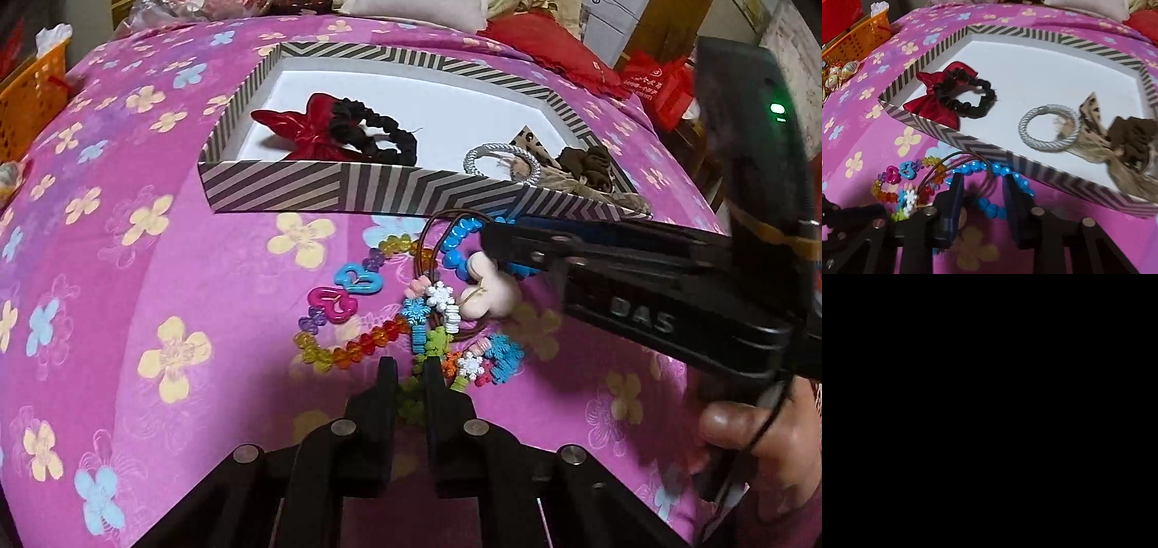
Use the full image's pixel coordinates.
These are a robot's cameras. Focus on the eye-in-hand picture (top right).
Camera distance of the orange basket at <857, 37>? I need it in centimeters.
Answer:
About 37.1 centimeters.
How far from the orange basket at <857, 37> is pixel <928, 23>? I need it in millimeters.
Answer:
About 262 millimeters.
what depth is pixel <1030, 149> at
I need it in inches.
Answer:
About 6.1 inches.
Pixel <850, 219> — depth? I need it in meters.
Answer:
About 0.088 meters.
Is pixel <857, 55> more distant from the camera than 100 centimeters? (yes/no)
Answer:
No.
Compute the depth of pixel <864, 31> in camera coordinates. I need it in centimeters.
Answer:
About 37.9 centimeters.
